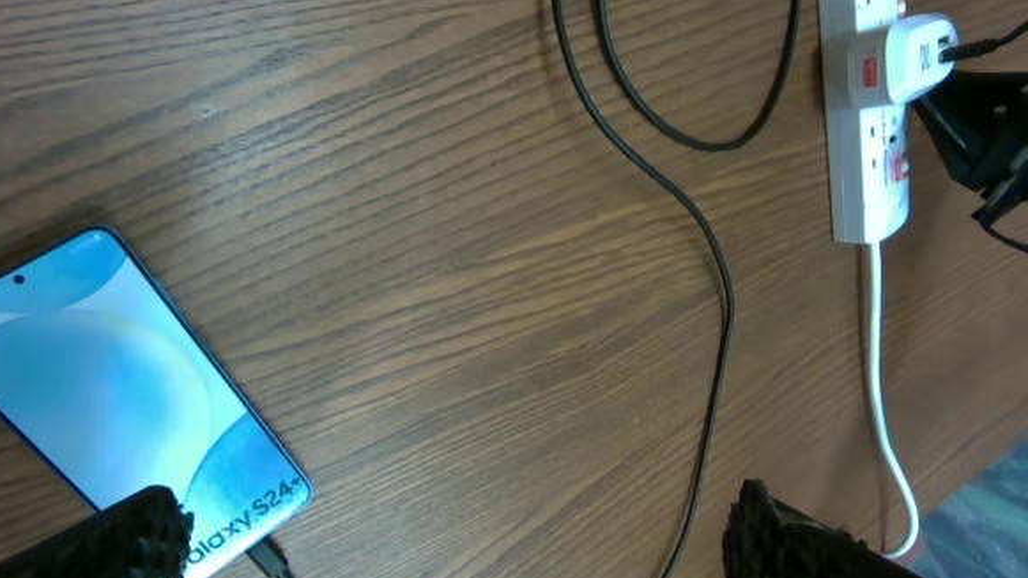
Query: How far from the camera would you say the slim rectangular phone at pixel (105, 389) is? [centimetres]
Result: ~23.5 cm.
